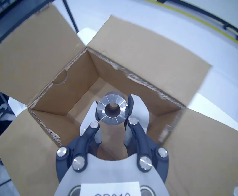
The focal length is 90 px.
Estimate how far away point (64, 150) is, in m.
0.07
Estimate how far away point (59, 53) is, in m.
0.22
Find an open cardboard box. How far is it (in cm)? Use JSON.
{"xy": [130, 55], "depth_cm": 22.7}
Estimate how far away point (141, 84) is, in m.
0.22
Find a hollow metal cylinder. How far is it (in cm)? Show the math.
Pixel: (121, 112)
Edge pixels: (96, 109), (128, 109)
Size in pixels = 128 - 96 = 32 px
Physical size ≈ 3.6 cm
Distance = focal length * physical size / size in pixels = 90 * 3.6 / 32 = 10.1 cm
